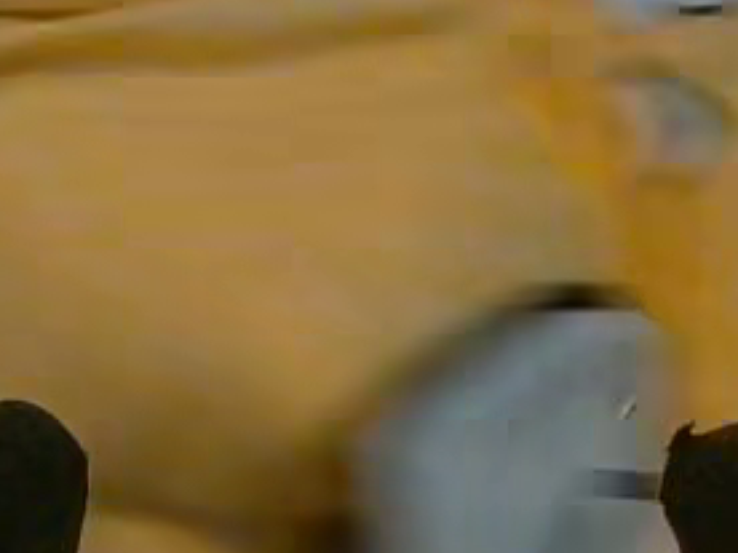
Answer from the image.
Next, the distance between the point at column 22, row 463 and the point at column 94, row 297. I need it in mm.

Best guess: 143 mm.

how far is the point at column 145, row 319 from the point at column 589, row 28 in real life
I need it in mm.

Roughly 157 mm.

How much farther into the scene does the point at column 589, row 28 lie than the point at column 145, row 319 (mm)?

The point at column 589, row 28 is 87 mm farther back.

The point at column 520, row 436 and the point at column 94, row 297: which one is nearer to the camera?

The point at column 520, row 436.

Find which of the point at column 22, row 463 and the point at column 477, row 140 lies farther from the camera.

The more distant is the point at column 477, row 140.

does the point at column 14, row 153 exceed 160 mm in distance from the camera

Yes.

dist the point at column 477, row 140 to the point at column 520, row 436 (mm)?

About 96 mm, straight-line.

